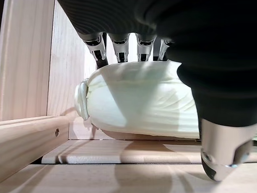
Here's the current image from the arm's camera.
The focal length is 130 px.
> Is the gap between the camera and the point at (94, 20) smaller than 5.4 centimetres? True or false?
False.
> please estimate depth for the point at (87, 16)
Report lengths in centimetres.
7.3 centimetres from the camera.
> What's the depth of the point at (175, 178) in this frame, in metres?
Maybe 0.090 metres.
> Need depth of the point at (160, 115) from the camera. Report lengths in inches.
I'd say 4.6 inches.
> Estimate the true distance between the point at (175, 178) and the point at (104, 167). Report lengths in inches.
About 2.1 inches apart.
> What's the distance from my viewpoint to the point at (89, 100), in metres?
The camera is 0.135 metres from the point at (89, 100).
